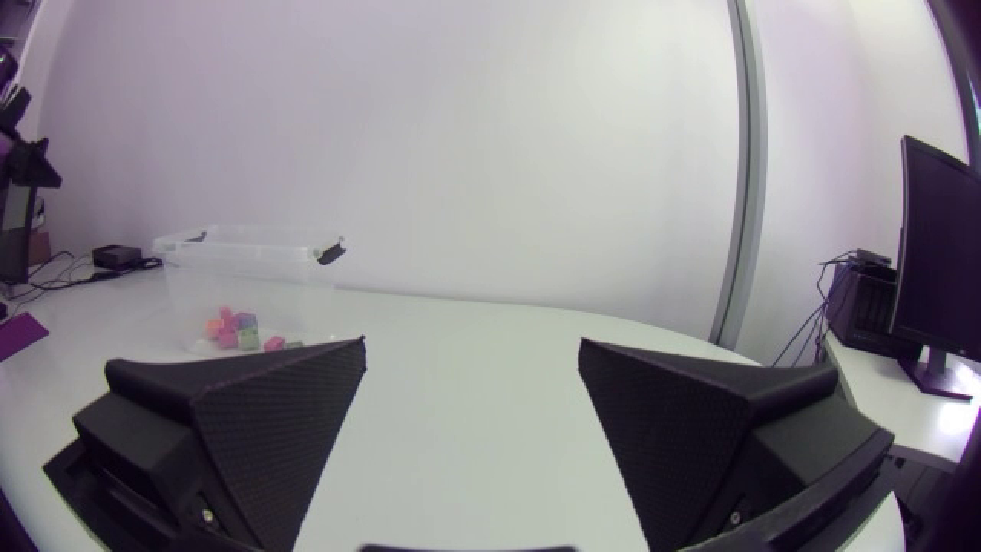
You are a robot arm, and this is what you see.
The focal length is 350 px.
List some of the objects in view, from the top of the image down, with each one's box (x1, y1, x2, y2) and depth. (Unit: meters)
- clear plastic storage box: [153, 225, 345, 356], 0.374 m
- pink block: [218, 328, 238, 348], 0.397 m
- green block: [238, 328, 261, 351], 0.396 m

